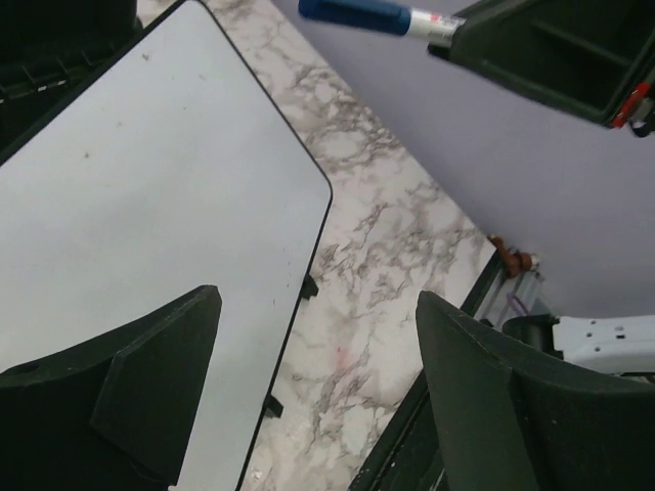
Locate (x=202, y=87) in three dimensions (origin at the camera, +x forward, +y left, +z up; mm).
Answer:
(399, 128, 163)

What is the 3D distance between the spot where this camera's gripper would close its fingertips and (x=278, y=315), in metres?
0.301

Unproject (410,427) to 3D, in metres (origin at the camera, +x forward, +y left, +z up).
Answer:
(0.507, -0.102, -0.225)

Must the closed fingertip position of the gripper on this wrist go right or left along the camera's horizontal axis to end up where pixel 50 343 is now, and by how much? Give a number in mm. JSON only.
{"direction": "left", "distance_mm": 171}

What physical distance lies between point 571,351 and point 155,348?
1.575 feet

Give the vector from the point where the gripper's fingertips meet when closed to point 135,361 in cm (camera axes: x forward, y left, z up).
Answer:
(-6.0, 3.7, -0.6)

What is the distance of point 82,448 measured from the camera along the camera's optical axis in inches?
2.78

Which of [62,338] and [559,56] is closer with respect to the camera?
[559,56]

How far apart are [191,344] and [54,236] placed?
7.96 inches

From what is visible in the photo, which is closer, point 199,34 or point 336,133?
point 199,34

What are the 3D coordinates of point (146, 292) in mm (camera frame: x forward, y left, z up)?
(313, 144, -33)

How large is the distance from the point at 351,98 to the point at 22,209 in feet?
2.053

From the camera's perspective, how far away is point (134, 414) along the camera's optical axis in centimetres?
8.9

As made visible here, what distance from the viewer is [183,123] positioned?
0.372 metres

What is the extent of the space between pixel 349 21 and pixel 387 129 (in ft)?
2.160

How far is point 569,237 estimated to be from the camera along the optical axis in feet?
2.346

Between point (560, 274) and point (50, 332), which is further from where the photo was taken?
point (560, 274)

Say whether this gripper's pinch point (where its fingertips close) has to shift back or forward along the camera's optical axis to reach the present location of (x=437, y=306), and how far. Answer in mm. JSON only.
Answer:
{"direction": "back", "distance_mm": 26}

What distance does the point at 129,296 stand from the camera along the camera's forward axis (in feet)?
0.985

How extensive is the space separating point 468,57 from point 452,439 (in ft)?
0.465

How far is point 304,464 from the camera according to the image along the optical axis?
16.72 inches

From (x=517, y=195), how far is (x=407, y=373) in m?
0.405

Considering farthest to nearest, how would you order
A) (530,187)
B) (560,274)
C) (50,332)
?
(560,274), (530,187), (50,332)

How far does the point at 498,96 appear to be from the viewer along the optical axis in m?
0.664

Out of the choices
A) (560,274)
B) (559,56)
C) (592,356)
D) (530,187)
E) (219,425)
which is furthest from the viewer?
(560,274)

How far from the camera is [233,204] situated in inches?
16.17

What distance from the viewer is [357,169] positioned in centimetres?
68.1
